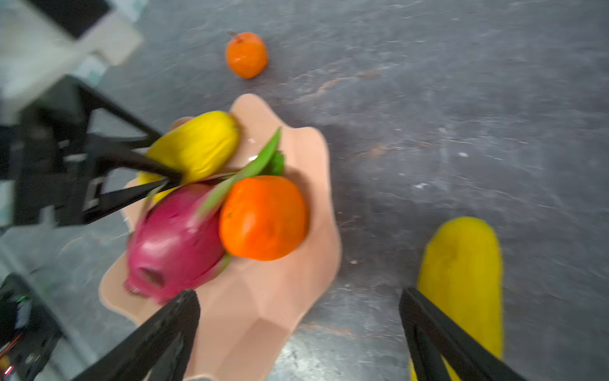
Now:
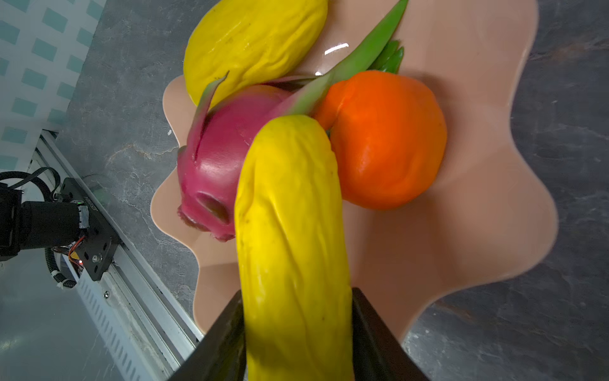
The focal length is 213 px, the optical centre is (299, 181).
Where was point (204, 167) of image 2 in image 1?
[145, 246]
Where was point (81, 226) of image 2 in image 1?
[17, 325]
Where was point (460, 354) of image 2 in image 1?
[348, 368]
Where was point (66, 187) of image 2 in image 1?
[7, 285]
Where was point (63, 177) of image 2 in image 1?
[5, 274]
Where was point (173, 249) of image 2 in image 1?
[120, 330]
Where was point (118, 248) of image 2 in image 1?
[59, 342]
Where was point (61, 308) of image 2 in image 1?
out of view
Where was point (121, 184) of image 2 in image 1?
[71, 273]
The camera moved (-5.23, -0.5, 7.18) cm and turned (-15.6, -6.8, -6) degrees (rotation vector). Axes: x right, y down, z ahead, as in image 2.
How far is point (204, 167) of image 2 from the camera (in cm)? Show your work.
Match in image 1: (145, 246)
Lens distortion: small
With the camera's turn undone = (145, 246) rotated by (15.6, 6.8, 6) degrees = (182, 170)
Disparity in x = 182 - 204 = -22 px
Pixels from centre = 182 - 299 = -117 px
Depth = (focal length · move right - pixels from centre · move ahead) / disparity = (213 · (-5.23) - (-117) · 7.18) / (-22) = (-1113.99 - (-840.06)) / (-22) = -273.93 / (-22) = 12.5 cm
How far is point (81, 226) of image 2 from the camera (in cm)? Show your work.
Match in image 1: (17, 325)
Lens distortion: small, but non-square pixels can throw off triangulation
Depth ≈ 32.3 cm
